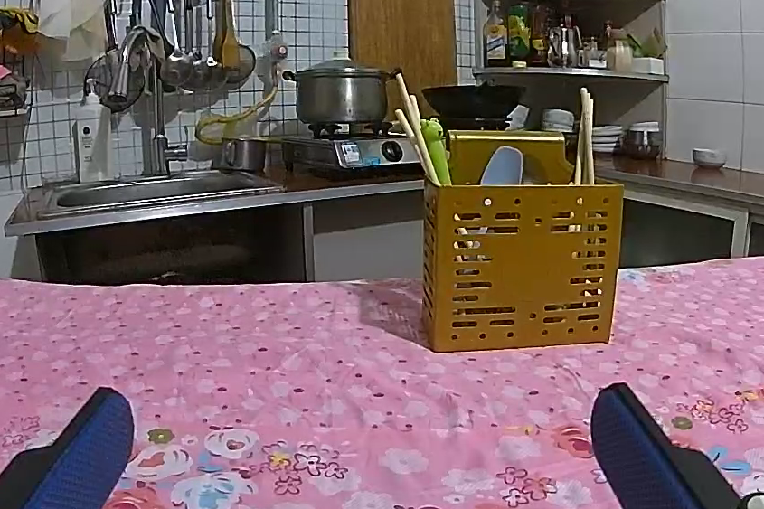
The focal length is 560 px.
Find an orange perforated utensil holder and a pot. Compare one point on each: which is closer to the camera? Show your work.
Orange perforated utensil holder: pixel (522, 266), depth ≈ 41.3 cm
Pot: pixel (341, 90), depth ≈ 140.3 cm
Comparison: 41.3 < 140.3
Answer: orange perforated utensil holder
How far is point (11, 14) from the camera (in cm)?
113.5
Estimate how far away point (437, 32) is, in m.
1.905
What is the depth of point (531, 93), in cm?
210.7
